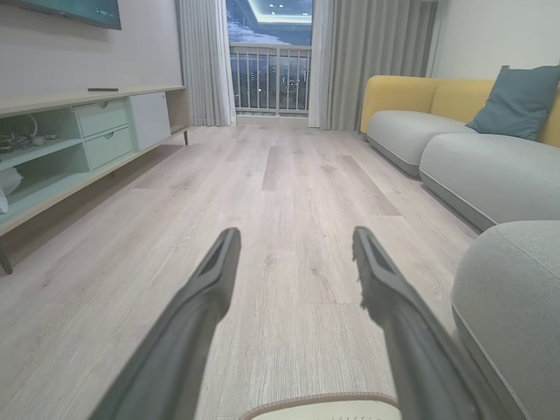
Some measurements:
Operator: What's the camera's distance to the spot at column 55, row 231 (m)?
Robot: It's roughly 1.22 meters from the lens.
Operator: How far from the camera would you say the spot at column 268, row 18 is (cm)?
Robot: 339 centimeters or so.
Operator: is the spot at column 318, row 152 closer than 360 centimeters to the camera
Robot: Yes
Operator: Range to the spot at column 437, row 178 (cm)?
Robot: 152 centimeters, roughly.
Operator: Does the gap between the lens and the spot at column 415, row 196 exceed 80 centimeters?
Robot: Yes
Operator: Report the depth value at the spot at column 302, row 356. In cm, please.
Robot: 69 centimeters, roughly.
